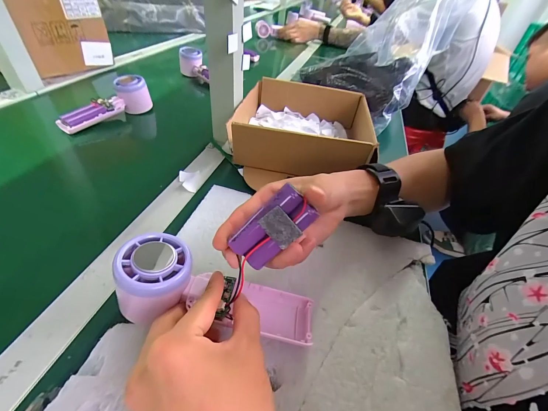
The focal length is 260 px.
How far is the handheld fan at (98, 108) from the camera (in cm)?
47.3
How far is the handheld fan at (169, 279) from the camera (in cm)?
22.2
